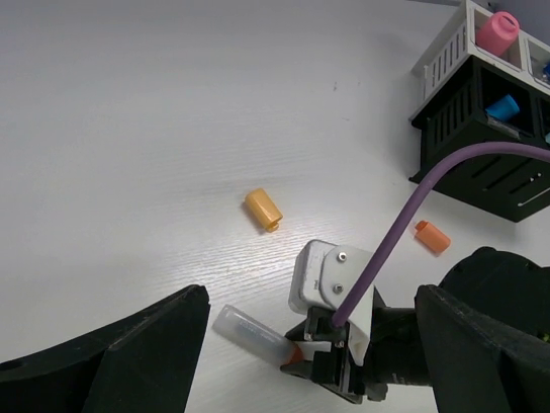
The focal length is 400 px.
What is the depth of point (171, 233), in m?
0.373
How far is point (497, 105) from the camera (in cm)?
47.8
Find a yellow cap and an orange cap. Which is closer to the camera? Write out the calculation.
Yellow cap: at (259, 202), depth ≈ 40.3 cm
Orange cap: at (430, 235), depth ≈ 48.2 cm
Comparison: 40.3 < 48.2
Closer: yellow cap
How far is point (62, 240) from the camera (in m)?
0.334
